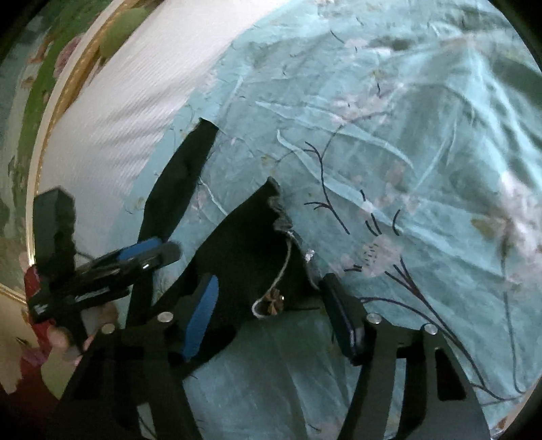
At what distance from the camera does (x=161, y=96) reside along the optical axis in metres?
0.377

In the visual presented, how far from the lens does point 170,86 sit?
373mm

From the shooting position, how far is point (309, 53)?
19.7 cm

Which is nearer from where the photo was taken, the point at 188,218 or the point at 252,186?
the point at 252,186

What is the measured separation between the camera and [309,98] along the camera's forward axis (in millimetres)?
176

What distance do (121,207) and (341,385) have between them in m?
0.604

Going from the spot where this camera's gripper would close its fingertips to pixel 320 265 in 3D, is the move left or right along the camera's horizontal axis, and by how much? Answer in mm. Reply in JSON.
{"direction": "right", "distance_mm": 29}

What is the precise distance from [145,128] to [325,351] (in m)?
0.555

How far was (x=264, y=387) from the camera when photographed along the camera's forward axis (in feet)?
0.406

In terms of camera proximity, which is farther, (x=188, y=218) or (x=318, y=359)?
(x=188, y=218)

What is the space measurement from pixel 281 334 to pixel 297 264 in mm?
49

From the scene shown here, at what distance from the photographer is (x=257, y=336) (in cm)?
14.2

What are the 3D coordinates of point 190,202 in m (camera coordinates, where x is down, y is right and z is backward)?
(-0.036, -0.119, -0.298)

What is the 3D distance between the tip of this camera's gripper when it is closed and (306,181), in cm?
7.7

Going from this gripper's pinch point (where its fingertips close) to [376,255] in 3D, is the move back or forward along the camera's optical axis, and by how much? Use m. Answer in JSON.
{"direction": "back", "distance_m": 0.029}

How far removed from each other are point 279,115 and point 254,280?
0.165 m

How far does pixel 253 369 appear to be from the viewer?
0.137 metres

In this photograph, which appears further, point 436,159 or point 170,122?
point 170,122

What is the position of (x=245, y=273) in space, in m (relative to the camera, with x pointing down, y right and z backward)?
(0.037, -0.019, -0.158)

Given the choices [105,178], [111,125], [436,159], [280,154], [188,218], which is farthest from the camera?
[105,178]

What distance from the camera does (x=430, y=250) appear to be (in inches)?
3.15

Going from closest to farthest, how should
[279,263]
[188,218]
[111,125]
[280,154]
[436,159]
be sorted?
[436,159]
[279,263]
[280,154]
[188,218]
[111,125]

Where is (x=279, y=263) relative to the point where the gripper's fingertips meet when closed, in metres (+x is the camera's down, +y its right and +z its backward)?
(-0.011, 0.005, -0.012)

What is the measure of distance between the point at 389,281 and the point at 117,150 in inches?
23.24

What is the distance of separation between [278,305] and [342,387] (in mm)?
69

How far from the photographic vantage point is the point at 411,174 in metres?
0.095

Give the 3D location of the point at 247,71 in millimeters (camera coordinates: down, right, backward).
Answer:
(-271, -40, -292)
